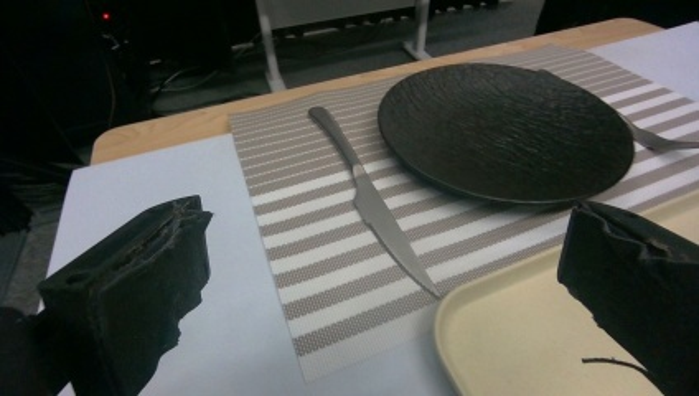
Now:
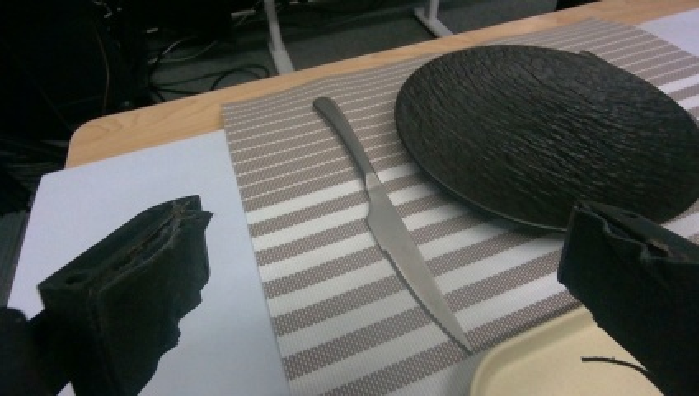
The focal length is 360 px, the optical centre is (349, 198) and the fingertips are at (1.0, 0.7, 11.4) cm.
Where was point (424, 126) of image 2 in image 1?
[403, 127]
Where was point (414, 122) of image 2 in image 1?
[395, 124]
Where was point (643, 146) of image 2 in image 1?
[584, 141]
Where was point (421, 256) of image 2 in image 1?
[399, 227]
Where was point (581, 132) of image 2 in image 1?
[535, 132]
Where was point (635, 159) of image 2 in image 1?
[577, 151]
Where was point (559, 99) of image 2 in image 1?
[517, 107]
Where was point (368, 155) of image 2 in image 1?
[355, 151]
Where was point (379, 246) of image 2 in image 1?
[364, 221]
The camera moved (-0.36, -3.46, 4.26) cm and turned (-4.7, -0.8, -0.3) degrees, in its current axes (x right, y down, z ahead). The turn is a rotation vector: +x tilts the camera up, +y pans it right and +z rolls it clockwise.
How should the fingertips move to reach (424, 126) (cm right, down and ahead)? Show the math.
Match in image 1: (403, 127)
Lens distortion: small
Corrected for the turn = (403, 127) rotated by (4.7, 0.8, 0.3) degrees = (410, 96)
Disparity in y = 96 - 126 = -30 px
Pixels from centre = 96 - 198 = -102 px
Depth = (focal length · move down - pixels from centre · move ahead) / disparity = (360 · (-3.46) - (-102) · 4.26) / (-30) = (-1245.6 - (-434.52)) / (-30) = -811.08 / (-30) = 27.0 cm
Right of the camera = (x - centre x) · depth / focal length = (424 - 349) · 27.0 / 360 = 5.6 cm
Down from the camera = (y - centre y) · depth / focal length = (126 - 198) · 27.0 / 360 = -5.4 cm
From the fingertips = (right, down, depth) - fingertips = (5.6, -5.4, 27.0) - (1.0, 0.7, 11.4) = (4.6, -6.1, 15.6) cm
Between the fingers? no
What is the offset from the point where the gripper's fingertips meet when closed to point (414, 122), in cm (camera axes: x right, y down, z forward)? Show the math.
Match in image 1: (395, 124)
Lens distortion: small
Corrected for the turn = (395, 124) rotated by (4.7, 0.8, 0.3) degrees = (402, 93)
Disparity in y = 93 - 122 = -29 px
Pixels from centre = 93 - 198 = -105 px
Depth = (focal length · move down - pixels from centre · move ahead) / disparity = (360 · (-3.46) - (-105) · 4.26) / (-29) = (-1245.6 - (-447.3)) / (-29) = -798.3 / (-29) = 27.5 cm
Right of the camera = (x - centre x) · depth / focal length = (414 - 349) · 27.5 / 360 = 5.0 cm
Down from the camera = (y - centre y) · depth / focal length = (122 - 198) · 27.5 / 360 = -5.8 cm
From the fingertips = (right, down, depth) - fingertips = (5.0, -5.8, 27.5) - (1.0, 0.7, 11.4) = (4.0, -6.5, 16.1) cm
Between the fingers? no
